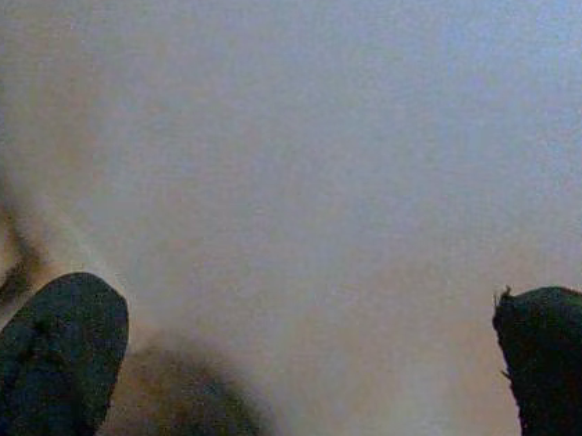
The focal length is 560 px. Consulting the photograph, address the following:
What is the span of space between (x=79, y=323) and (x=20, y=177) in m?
0.835

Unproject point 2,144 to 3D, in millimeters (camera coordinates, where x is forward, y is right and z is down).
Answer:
(811, -422, -107)

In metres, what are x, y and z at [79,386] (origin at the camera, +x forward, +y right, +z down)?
(0.077, -0.030, 0.024)

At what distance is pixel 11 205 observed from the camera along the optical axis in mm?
867

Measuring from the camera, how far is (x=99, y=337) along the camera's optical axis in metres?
0.087

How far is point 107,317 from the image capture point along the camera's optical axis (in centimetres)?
9.4

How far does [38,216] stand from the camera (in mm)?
829

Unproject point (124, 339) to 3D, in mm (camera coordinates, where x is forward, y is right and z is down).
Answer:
(101, -31, 23)

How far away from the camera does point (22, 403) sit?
0.064 m

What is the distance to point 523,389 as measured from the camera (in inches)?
3.75

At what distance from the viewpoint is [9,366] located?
6.8 centimetres

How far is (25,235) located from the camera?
859mm

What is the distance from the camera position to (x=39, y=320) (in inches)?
3.12
